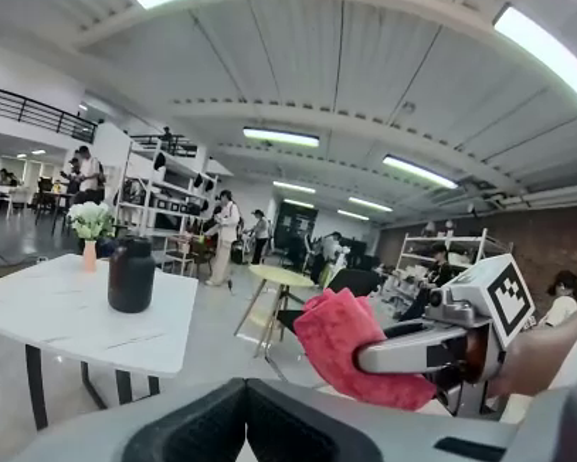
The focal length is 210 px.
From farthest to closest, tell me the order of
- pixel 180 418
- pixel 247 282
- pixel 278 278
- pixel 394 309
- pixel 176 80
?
pixel 394 309 > pixel 247 282 > pixel 176 80 > pixel 278 278 > pixel 180 418

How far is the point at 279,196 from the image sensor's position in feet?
19.495

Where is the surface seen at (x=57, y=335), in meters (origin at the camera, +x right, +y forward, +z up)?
(-0.499, 0.261, -0.208)

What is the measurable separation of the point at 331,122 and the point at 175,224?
460.0cm

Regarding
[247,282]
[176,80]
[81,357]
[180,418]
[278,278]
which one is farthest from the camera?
[247,282]

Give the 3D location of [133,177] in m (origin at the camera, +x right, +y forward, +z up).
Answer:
(-2.216, 2.676, 0.887)

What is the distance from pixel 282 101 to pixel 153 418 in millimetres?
3489

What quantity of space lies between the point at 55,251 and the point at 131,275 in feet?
10.126

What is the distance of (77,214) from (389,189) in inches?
232.95

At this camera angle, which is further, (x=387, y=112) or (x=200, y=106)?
(x=200, y=106)

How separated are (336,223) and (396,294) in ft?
7.710

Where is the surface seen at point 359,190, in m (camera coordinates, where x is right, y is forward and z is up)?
(1.957, 6.049, 1.136)

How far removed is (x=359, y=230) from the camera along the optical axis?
19.381 ft

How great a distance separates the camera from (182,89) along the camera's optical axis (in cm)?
281.2

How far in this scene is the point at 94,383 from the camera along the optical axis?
69.7 centimetres

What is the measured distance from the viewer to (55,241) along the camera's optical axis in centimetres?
217.3

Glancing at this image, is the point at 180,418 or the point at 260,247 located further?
the point at 260,247

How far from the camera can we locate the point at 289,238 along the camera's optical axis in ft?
17.936

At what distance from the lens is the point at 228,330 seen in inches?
76.30

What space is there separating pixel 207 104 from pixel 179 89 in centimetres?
52.4

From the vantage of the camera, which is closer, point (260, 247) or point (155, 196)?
point (155, 196)

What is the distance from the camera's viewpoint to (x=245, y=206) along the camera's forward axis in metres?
5.489

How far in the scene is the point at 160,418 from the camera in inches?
1.78
